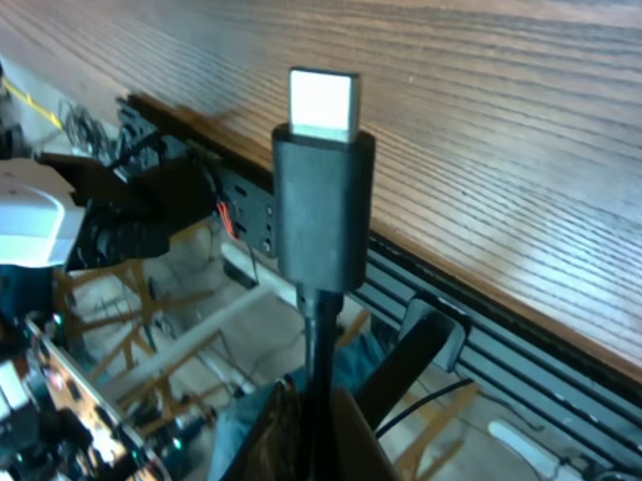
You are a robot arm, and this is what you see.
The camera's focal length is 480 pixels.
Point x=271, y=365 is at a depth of 2.197m.
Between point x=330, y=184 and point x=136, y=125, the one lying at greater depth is point x=136, y=125.
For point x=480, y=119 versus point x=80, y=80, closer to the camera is point x=480, y=119.
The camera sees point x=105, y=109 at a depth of 0.576m.
